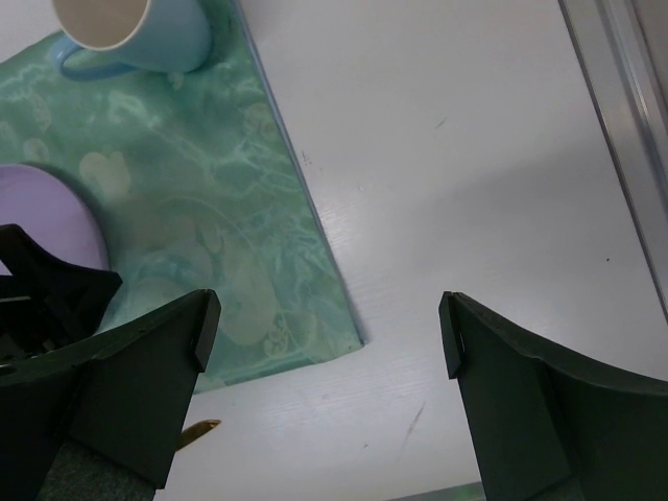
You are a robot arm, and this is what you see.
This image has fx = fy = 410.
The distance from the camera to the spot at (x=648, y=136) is 31.9 cm.
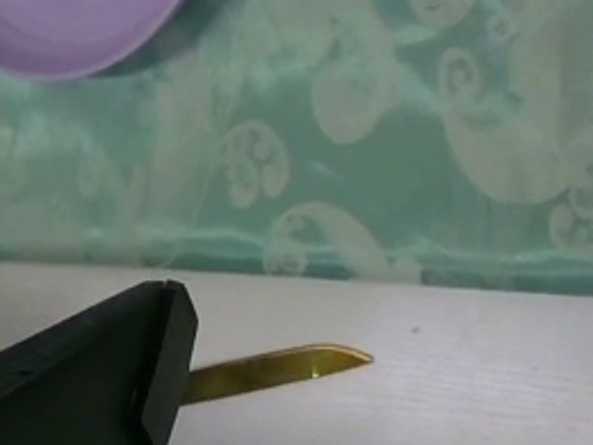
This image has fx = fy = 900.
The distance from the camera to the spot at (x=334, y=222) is 37.5 cm.
